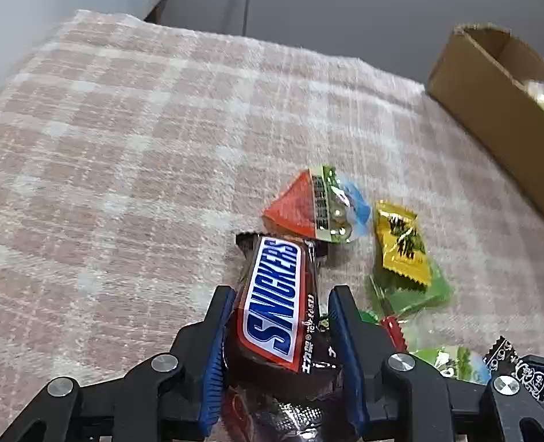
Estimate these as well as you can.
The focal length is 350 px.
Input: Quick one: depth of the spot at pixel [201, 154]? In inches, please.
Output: 6.9 in
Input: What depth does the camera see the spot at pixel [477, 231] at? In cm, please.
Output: 19.3 cm
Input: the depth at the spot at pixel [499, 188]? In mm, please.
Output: 223 mm
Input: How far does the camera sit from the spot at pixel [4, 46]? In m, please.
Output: 0.175 m
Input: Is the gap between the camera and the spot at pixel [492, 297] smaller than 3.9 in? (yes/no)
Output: no
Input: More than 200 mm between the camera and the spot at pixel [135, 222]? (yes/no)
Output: no
